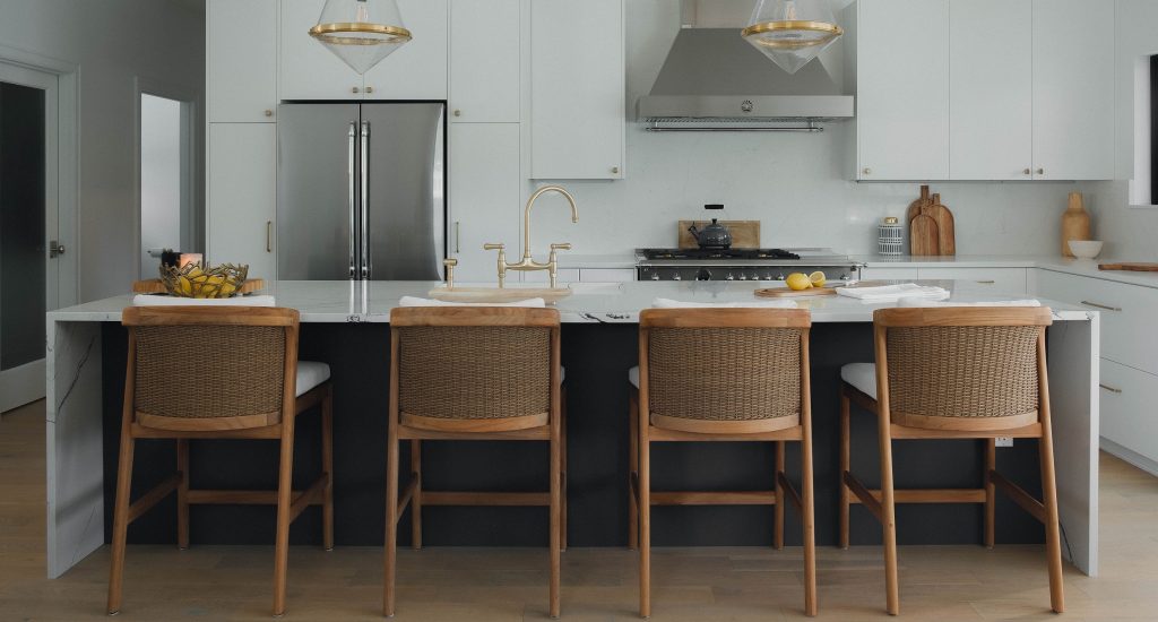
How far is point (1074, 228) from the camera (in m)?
5.79
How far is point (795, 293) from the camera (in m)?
3.51
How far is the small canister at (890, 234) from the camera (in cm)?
584.8
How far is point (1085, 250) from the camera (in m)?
5.58
